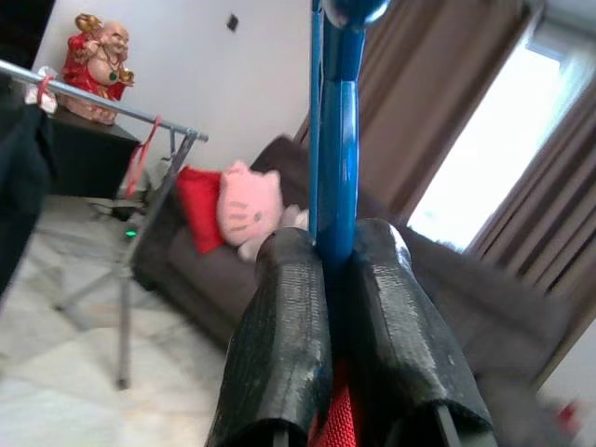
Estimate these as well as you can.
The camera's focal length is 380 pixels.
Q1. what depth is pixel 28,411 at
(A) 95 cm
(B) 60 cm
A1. A

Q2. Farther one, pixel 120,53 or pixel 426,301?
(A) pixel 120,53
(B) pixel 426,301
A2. A

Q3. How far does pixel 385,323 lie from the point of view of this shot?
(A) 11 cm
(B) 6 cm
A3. B

